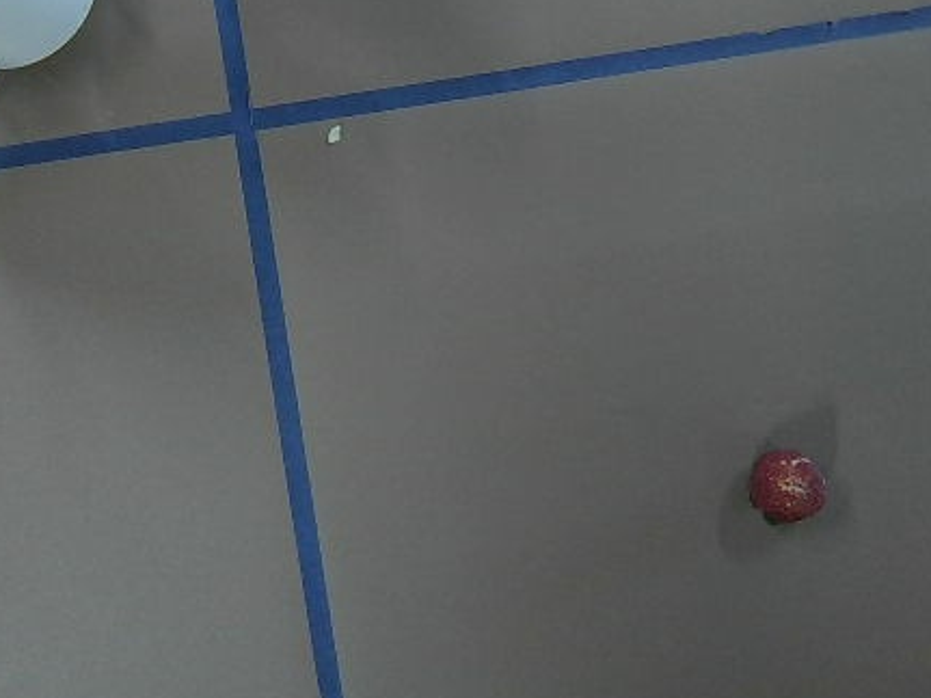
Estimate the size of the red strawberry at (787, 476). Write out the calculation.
Real size ~ 2.9 cm
Edge pixels: (787, 450), (787, 521)
Size in the image = 521 - 450 = 71 px
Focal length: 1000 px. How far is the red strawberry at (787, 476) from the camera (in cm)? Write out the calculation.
Depth = focal length * real size / size in the image = 1000 * 2.9 / 71 = 40.8 cm
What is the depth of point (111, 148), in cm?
44.0
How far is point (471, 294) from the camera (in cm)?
44.1
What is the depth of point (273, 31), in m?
0.442
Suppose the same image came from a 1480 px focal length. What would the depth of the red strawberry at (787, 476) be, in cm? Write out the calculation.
Depth = focal length * real size / size in the image = 1480 * 2.9 / 71 = 60.5 cm
